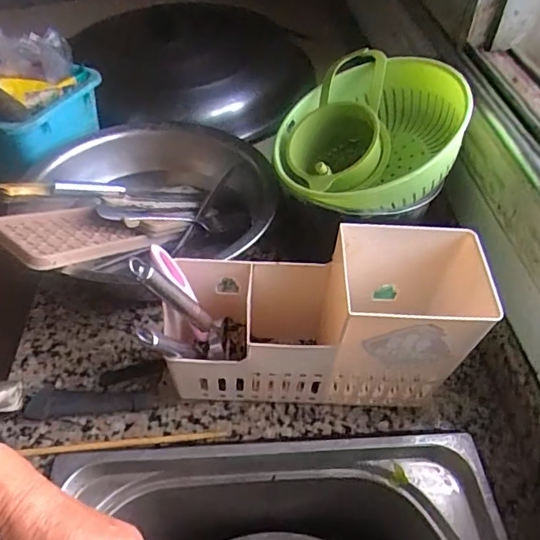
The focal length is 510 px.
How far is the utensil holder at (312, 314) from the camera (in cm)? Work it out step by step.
Endpoints: (195, 295), (502, 306)
Actual span ≈ 30.6 cm
Span in pixels = √((502 − 195)² + (306 − 295)²) = 307 px
Depth = focal length × actual span / span in pixels = 510 × 30.6 / 307 = 50.8 cm
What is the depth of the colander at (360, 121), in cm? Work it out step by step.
Endpoints: (276, 133), (465, 131)
Actual span ≈ 24.3 cm
Span in pixels = √((465 − 276)² + (133 − 131)²) = 189 px
Depth = focal length × actual span / span in pixels = 510 × 24.3 / 189 = 65.6 cm
